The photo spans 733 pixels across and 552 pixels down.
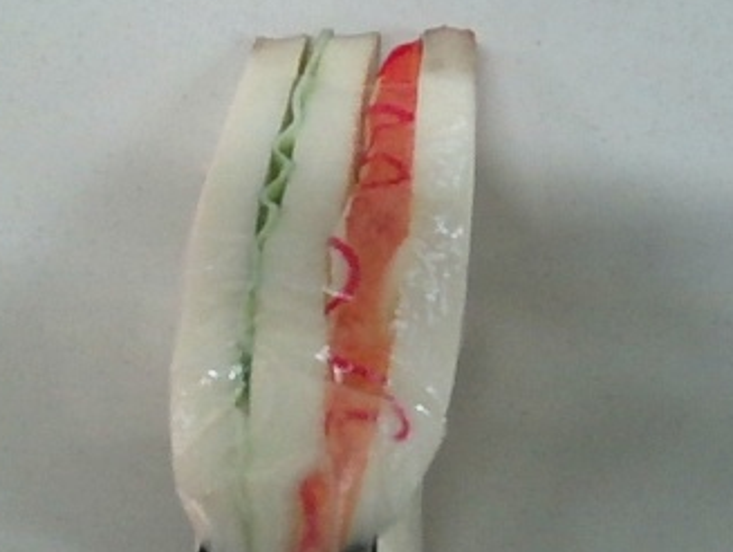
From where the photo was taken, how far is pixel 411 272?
149 millimetres

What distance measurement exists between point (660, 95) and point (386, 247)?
82 mm

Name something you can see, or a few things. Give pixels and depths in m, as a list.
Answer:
- sandwich (326, 351): 0.142 m

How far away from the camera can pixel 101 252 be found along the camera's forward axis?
8.23 inches

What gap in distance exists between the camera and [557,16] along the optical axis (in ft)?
0.619

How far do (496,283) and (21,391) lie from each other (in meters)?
0.122

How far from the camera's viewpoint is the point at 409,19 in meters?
0.190

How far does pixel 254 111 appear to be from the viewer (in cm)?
17.8

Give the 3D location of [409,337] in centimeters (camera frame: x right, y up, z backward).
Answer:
(0.7, -1.0, -14.4)

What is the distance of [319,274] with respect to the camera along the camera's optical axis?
149mm

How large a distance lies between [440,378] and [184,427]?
0.138ft

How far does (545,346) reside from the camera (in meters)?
0.210

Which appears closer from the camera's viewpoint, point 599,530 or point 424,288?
point 424,288

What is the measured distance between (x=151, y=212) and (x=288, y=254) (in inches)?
2.60

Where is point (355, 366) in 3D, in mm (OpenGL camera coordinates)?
(-2, -14, -140)

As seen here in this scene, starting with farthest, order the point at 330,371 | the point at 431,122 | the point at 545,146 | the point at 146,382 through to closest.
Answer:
the point at 146,382
the point at 545,146
the point at 431,122
the point at 330,371

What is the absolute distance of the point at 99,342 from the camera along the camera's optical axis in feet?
0.707

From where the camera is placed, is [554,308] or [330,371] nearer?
[330,371]
